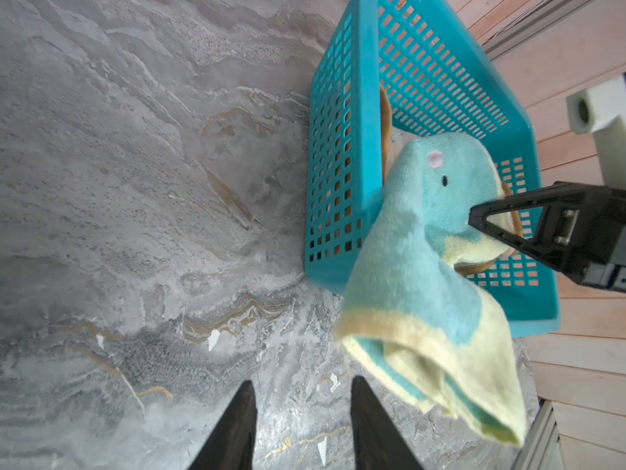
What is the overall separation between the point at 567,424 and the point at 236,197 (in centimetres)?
83.0

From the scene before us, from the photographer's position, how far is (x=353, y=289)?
133 mm

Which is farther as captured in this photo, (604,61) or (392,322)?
(604,61)

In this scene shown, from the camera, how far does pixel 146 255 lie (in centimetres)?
15.8

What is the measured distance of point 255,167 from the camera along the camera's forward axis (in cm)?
21.6

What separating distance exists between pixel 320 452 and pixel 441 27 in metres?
0.36

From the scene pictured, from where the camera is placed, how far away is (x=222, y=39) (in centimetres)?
21.5

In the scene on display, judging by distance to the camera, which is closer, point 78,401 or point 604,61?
point 78,401

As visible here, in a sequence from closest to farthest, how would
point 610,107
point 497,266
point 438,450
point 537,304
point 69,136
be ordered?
point 69,136 < point 610,107 < point 438,450 < point 537,304 < point 497,266

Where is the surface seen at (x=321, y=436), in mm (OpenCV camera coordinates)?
(7, 157, 216)

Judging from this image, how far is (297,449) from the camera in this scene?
20.1 centimetres

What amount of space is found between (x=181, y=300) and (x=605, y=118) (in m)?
0.32

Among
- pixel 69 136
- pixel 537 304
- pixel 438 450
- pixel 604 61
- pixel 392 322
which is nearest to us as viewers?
pixel 392 322

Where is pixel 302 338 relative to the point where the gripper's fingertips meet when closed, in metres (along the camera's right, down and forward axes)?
(-0.005, 0.028, 0.126)

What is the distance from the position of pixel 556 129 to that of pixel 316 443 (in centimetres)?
68.3

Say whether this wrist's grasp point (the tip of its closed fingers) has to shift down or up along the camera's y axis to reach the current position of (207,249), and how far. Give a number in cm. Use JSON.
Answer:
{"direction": "up", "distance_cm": 4.3}

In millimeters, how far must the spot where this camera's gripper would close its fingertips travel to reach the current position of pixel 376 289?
57

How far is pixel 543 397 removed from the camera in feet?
1.99

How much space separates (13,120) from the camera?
131 mm

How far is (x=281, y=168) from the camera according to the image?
0.760 ft

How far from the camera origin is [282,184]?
23.0 centimetres

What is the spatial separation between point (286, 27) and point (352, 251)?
0.23m

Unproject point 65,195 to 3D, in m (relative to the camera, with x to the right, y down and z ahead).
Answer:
(-0.136, -0.020, 0.139)

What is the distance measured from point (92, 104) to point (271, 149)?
12.1 centimetres

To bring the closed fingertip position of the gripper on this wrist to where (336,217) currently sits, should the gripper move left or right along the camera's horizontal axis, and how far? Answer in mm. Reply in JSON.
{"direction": "right", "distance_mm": 21}

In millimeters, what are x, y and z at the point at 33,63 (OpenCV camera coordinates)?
(-153, -87, 139)
